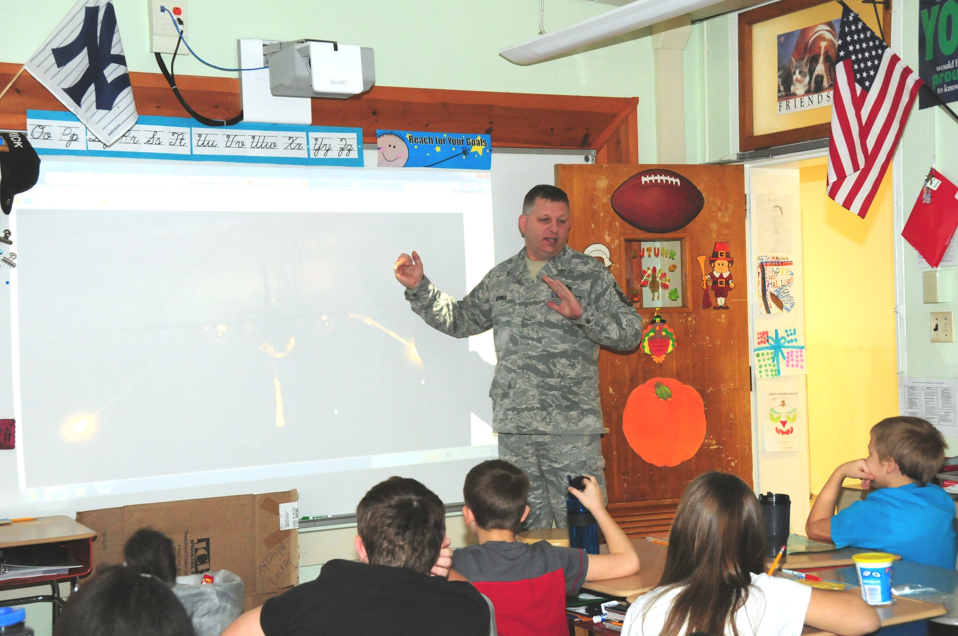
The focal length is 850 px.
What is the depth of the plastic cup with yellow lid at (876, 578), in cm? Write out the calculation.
Edges: (873, 551), (873, 605)
True size ≈ 12.0 cm
Size in the image = 605 − 551 = 54 px
Distance = focal length × true size ÷ size in the image = 850 × 12.0 ÷ 54 = 188.9 cm
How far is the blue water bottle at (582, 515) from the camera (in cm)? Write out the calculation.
Edges: (581, 475), (589, 554)
True size ≈ 22.3 cm
Size in the image = √((589 − 581)² + (554 − 475)²) = 79 px
Distance = focal length × true size ÷ size in the image = 850 × 22.3 ÷ 79 = 239.9 cm
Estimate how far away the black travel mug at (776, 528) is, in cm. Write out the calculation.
Edges: (768, 492), (776, 555)
True size ≈ 16.8 cm
Size in the image = √((776 − 768)² + (555 − 492)²) = 64 px
Distance = focal length × true size ÷ size in the image = 850 × 16.8 ÷ 64 = 223.1 cm
